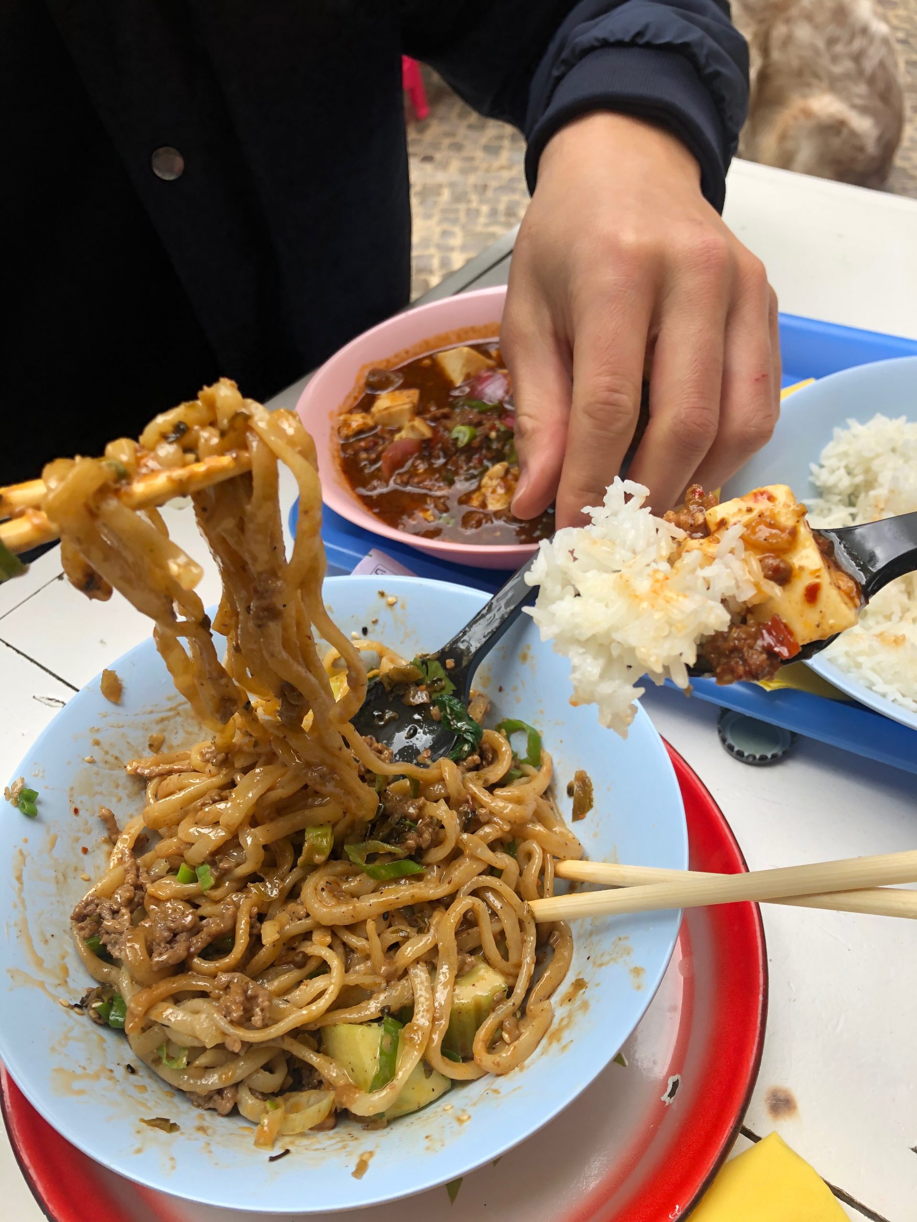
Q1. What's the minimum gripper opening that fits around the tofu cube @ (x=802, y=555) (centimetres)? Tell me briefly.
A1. The true width of the tofu cube @ (x=802, y=555) is 2.5 cm.

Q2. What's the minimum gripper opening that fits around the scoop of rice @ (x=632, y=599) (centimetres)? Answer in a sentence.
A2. The true width of the scoop of rice @ (x=632, y=599) is 5.0 cm.

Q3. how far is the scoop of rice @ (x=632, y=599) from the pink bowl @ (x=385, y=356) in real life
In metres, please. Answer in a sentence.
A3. The distance of the pink bowl @ (x=385, y=356) from the scoop of rice @ (x=632, y=599) is about 0.315 m.

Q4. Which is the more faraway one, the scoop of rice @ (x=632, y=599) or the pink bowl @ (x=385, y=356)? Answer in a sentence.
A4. When the scoop of rice @ (x=632, y=599) and the pink bowl @ (x=385, y=356) are compared by camera distance, the farther is the pink bowl.

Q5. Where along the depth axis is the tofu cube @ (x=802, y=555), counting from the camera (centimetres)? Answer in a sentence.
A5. The camera is separated from the tofu cube @ (x=802, y=555) by 26.7 cm.

